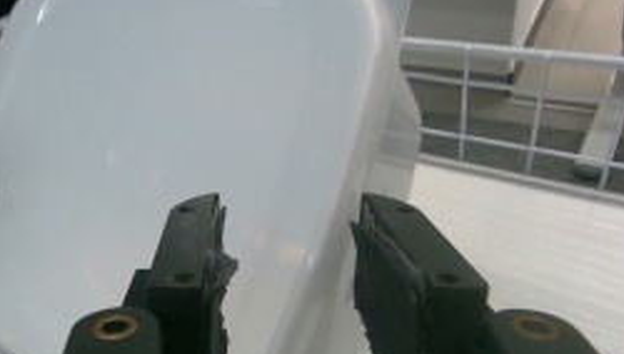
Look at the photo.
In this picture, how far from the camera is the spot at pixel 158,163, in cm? The camera sees the spot at pixel 158,163 at a depth of 16.0 centimeters.
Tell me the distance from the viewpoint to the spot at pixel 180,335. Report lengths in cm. From where the picture was taken, the spot at pixel 180,335 is about 7.1 centimeters away.
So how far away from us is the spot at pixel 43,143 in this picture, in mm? The range from the camera to the spot at pixel 43,143 is 170 millimeters.
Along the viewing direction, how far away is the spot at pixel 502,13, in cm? Seen from the camera, the spot at pixel 502,13 lies at a depth of 157.5 centimeters.
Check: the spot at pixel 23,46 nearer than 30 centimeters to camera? yep
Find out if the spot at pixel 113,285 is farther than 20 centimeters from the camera nope
